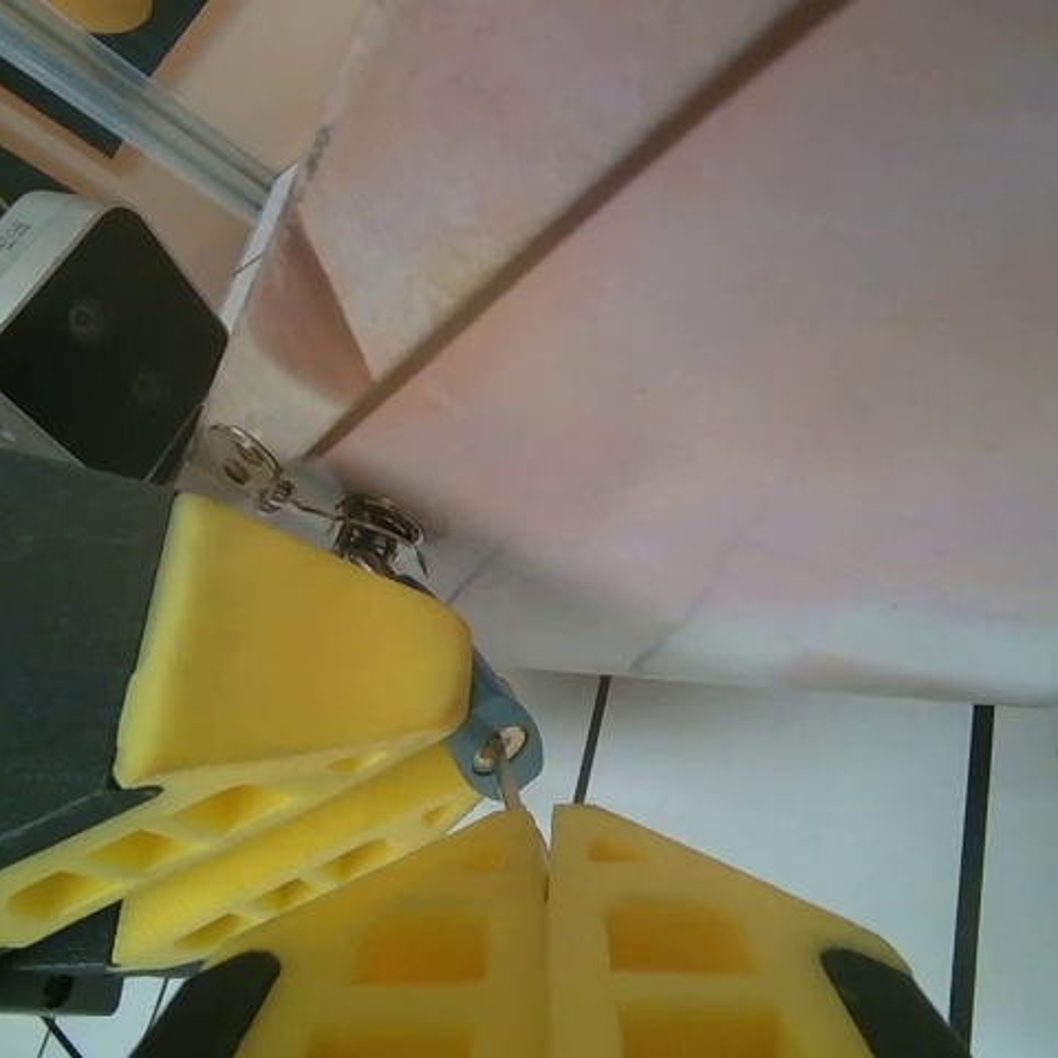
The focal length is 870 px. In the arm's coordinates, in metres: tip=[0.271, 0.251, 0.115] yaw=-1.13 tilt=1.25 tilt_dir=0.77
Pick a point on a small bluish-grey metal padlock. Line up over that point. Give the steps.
Small bluish-grey metal padlock: pixel (483, 737)
Where the gripper would land: (961, 982)
Gap right in the image ≈ -0.013 m
Gap up in the image ≈ 0.019 m
Image right, in the arm's axes = (cos(yaw), sin(yaw)) = (cos(-1.13), sin(-1.13)) = (0.427, -0.904)
Image up, in the arm's axes = (-sin(yaw), cos(yaw)) = (0.904, 0.427)
Move = gap right × image right + gap up × image up = -0.013 × (0.427, -0.904) + 0.019 × (0.904, 0.427) = (0.012, 0.020) m
Target = tip + move = (0.271, 0.251) + (0.012, 0.020) = (0.283, 0.271) m
Length of the move = √(0.012² + 0.020²) = 0.023 m
Lined up already (within 0.02 m)? 0.023 ≥ 0.02, so no
